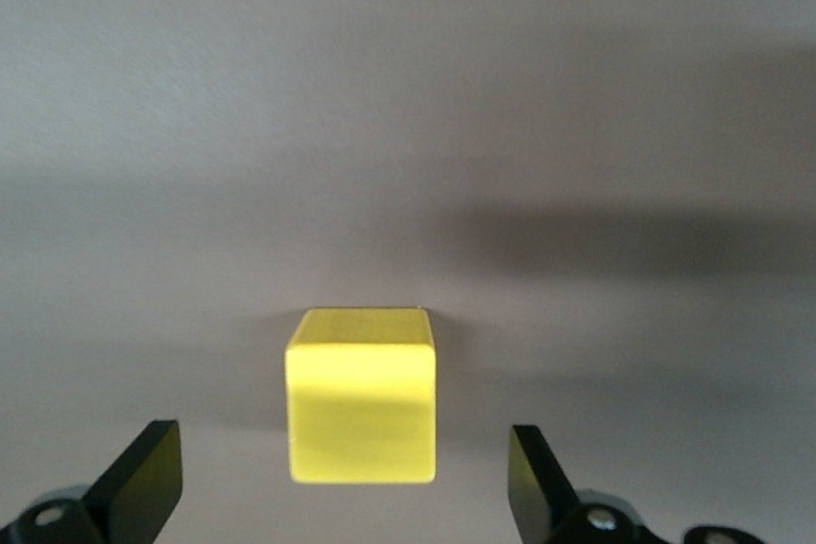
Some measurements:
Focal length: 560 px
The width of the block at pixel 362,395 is 48 mm.
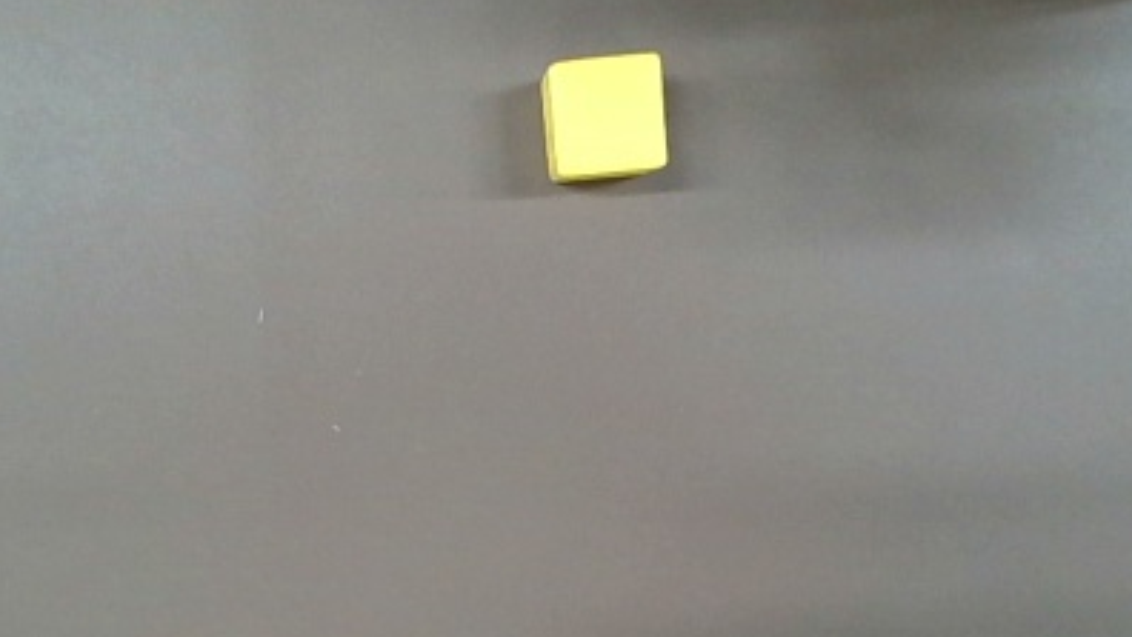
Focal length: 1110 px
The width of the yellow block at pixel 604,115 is 55 mm.
